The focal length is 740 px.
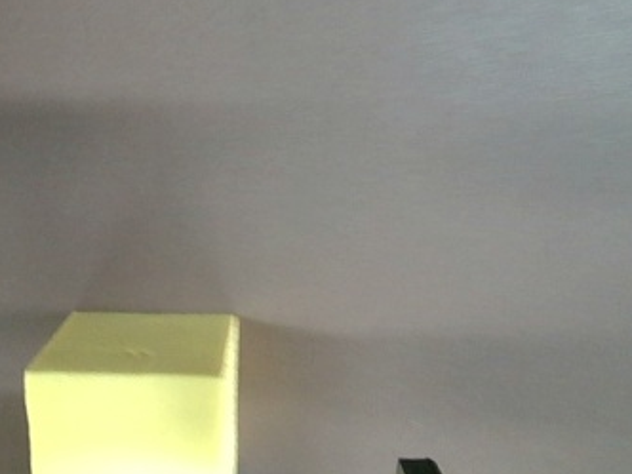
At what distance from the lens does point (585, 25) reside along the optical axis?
259 mm

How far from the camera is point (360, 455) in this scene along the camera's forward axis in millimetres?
289

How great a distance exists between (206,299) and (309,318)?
0.127 feet

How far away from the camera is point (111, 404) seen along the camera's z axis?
217 mm

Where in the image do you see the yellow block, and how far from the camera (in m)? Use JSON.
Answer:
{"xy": [132, 438], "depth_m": 0.220}

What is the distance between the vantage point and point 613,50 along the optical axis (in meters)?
0.261

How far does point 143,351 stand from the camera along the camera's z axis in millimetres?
236

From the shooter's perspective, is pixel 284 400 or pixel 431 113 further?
pixel 284 400

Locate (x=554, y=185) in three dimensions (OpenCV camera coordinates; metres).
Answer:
(0.083, -0.018, 0.270)

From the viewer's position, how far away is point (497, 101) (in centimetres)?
26.3

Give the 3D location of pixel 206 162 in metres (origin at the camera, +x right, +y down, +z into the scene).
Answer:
(-0.040, -0.027, 0.262)

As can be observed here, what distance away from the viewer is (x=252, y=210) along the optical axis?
0.266 meters

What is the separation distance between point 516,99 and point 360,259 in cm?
7.8

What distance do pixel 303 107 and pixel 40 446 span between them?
14.1 centimetres

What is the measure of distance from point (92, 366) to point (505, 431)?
0.519 ft

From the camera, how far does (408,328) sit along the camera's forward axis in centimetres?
27.9

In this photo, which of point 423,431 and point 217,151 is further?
point 423,431
